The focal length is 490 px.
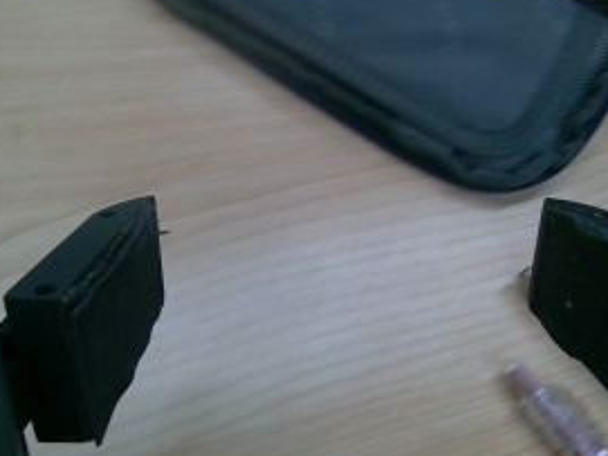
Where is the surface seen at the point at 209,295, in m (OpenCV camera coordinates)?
(-0.031, 0.022, 0.158)

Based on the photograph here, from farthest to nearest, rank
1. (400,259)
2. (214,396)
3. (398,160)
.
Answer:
(398,160), (400,259), (214,396)

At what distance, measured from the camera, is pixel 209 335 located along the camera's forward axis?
15.2cm

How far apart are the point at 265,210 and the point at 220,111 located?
0.05m

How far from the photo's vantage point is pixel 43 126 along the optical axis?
0.18m

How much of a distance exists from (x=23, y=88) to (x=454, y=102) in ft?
0.56

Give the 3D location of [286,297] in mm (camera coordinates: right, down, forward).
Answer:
(-6, 23, 161)

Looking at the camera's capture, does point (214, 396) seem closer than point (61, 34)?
Yes

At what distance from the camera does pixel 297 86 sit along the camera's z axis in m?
0.20

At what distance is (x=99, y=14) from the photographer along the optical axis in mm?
212

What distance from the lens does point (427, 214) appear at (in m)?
0.18

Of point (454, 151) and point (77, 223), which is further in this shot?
point (454, 151)

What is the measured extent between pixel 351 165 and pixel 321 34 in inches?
2.18

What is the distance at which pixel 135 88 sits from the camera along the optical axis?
0.638ft

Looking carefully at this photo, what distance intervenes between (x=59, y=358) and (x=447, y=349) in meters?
0.12

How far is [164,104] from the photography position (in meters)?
0.19

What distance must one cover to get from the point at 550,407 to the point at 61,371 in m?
0.15

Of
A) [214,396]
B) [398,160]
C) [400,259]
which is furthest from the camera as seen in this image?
[398,160]

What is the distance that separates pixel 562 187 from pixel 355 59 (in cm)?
9.9

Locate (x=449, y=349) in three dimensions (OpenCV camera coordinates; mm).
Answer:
(48, 40, 160)

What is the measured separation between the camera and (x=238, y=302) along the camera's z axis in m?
0.16

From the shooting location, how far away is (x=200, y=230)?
0.17 metres

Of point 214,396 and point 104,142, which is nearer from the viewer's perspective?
point 214,396
